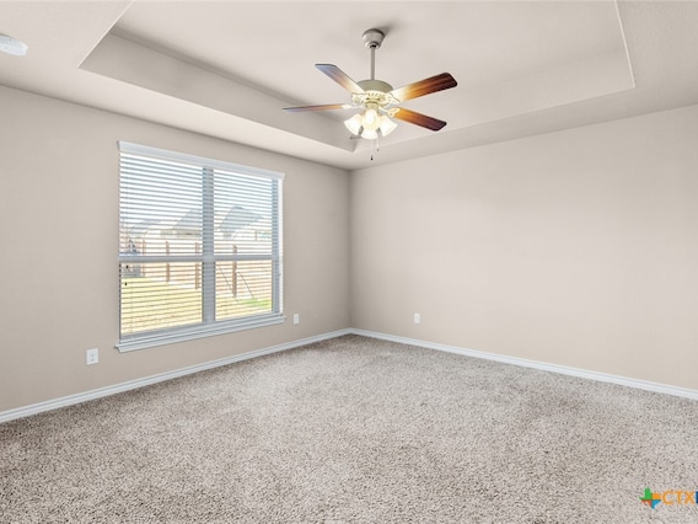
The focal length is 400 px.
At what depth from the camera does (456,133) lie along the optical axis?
3802 mm

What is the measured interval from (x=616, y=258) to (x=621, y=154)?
0.91 m

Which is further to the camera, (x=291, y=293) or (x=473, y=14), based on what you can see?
(x=291, y=293)

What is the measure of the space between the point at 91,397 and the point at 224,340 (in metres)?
1.24

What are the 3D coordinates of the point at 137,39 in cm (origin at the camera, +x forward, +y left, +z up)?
(271, 144, 151)

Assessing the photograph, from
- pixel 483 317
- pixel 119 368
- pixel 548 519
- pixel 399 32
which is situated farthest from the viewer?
pixel 483 317

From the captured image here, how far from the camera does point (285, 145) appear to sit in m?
4.25

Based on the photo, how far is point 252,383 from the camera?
3515 mm

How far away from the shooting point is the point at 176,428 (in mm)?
2622

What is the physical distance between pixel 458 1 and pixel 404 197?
2.76 m

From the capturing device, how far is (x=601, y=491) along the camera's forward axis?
192cm

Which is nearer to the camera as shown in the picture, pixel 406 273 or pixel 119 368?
pixel 119 368

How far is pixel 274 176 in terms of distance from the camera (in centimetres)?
455

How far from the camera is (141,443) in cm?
242

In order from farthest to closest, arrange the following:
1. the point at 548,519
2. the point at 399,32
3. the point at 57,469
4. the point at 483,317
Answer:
the point at 483,317 → the point at 399,32 → the point at 57,469 → the point at 548,519

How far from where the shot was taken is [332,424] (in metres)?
2.67

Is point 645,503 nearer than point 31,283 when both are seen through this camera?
Yes

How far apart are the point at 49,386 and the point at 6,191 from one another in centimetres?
144

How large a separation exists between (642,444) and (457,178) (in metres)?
2.97

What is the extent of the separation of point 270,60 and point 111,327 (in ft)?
8.21

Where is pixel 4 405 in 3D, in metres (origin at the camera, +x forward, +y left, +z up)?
(2.76, 2.39, -0.99)

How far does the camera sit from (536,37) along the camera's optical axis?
266 centimetres

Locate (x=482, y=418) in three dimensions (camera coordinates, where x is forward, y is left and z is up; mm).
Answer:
(2762, -931, -1095)
